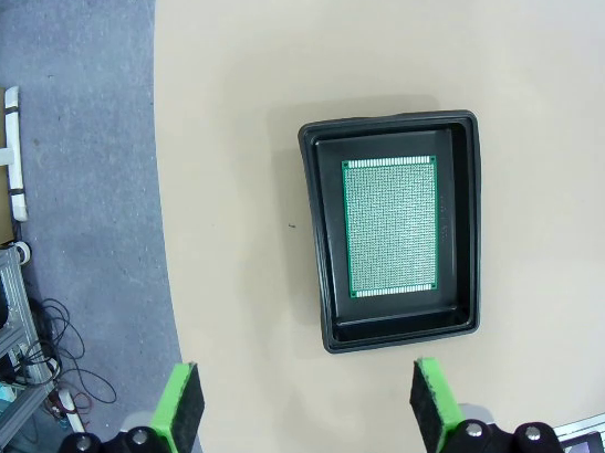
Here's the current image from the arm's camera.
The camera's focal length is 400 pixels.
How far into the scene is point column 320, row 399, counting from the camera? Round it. 0.37m
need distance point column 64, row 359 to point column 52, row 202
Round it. 0.65m
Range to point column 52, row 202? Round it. 1.21m
